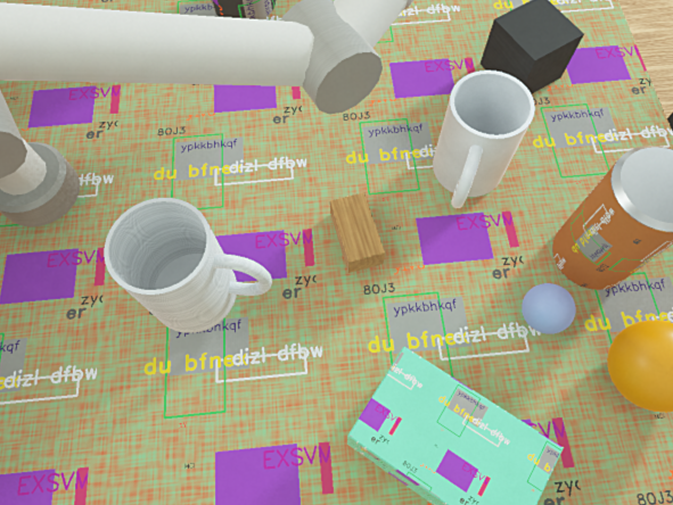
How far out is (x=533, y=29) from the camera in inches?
19.43

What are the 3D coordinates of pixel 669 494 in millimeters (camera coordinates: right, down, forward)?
(242, 176, 394)

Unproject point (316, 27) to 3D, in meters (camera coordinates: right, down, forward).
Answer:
(-0.013, -0.147, 0.353)

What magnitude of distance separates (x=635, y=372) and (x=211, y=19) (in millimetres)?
370

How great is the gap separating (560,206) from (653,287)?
0.332 feet

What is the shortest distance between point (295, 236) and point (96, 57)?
8.65 inches

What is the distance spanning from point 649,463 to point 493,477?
6.17 inches

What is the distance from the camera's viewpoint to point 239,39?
0.335 m

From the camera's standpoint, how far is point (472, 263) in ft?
1.531

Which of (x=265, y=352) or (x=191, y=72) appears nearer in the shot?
(x=191, y=72)

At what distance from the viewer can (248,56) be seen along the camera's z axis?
1.111ft

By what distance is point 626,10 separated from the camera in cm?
143.8

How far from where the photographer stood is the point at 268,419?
0.419 meters

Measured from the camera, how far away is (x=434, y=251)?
47.1cm

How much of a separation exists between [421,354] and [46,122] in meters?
0.419

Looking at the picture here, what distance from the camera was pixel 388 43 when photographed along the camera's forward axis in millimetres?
565

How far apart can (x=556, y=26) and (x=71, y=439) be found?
0.539 meters

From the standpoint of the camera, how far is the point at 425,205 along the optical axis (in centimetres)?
48.9

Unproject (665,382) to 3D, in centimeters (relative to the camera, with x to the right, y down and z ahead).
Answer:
(22.5, 8.9, 37.0)
